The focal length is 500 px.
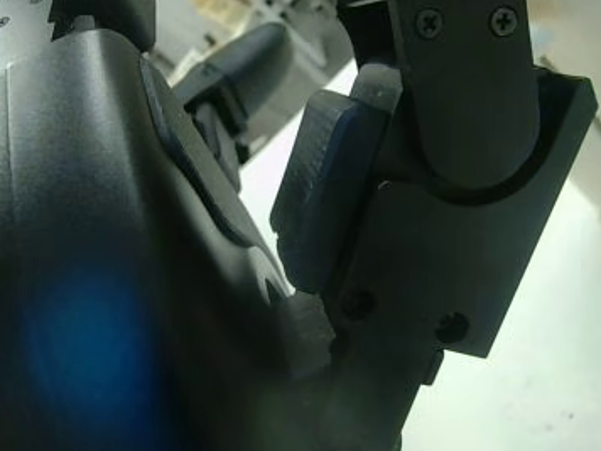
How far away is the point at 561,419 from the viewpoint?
20.5cm

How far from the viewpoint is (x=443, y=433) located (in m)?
0.240

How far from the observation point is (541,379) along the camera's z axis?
0.220 m

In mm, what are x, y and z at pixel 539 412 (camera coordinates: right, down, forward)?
(96, 75, 213)

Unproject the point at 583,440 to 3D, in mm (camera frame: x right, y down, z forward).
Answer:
(105, 78, 196)

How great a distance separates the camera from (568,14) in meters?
0.120

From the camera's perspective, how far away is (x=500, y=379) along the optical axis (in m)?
0.233

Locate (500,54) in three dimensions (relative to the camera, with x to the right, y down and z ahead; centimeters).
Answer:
(2.6, -2.2, 6.3)

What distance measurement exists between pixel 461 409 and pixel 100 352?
0.221 m

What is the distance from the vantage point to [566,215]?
25.2 cm

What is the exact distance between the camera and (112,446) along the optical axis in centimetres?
5.1

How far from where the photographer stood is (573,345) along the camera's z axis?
217 millimetres

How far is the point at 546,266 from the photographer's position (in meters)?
0.245
